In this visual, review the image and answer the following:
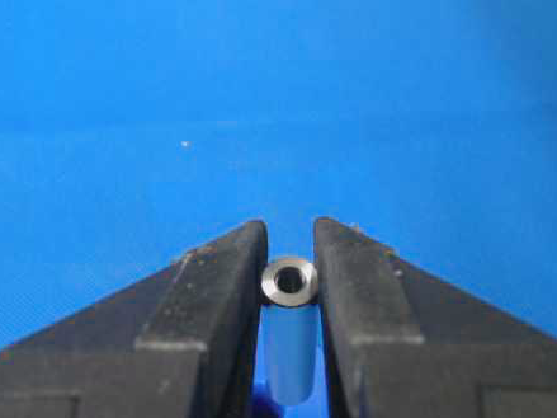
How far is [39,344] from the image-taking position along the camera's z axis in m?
0.098

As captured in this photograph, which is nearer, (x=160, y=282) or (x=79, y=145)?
(x=160, y=282)

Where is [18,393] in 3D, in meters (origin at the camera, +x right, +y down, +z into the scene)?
(-0.027, 0.019, 0.085)

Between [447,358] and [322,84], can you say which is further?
[322,84]

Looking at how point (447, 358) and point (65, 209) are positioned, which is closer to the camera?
point (447, 358)

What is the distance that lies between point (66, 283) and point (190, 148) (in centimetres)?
7.0

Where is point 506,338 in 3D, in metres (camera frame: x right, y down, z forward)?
(0.026, 0.015, 0.094)

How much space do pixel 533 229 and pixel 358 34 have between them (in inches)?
4.49

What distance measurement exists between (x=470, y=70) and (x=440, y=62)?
12mm

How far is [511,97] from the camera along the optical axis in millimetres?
333

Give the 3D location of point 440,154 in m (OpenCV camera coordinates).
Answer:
(0.062, -0.021, 0.314)

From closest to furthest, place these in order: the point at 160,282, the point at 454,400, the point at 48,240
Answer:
1. the point at 454,400
2. the point at 160,282
3. the point at 48,240

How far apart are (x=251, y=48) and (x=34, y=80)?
8.8 centimetres

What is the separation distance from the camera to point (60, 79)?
329 mm

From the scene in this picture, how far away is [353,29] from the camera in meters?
0.353

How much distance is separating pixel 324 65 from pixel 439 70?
0.048 metres

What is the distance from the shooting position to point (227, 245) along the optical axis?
0.132 meters

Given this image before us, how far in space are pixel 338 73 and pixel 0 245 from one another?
0.484ft

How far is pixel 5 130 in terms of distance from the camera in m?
0.312

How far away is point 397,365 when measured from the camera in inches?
3.39

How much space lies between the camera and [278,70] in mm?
336

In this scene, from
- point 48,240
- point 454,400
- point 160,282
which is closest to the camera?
point 454,400

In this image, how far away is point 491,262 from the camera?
0.287m
